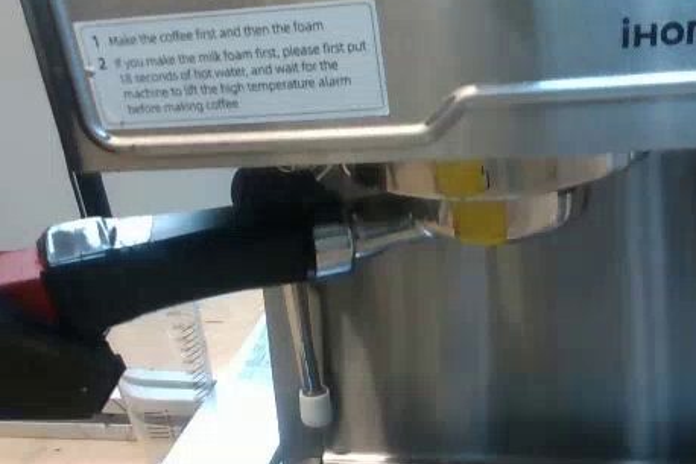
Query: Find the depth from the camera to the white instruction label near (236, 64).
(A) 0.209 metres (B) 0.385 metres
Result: A
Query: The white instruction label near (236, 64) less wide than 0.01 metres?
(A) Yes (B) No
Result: B
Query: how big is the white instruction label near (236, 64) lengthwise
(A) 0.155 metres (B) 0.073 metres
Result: B
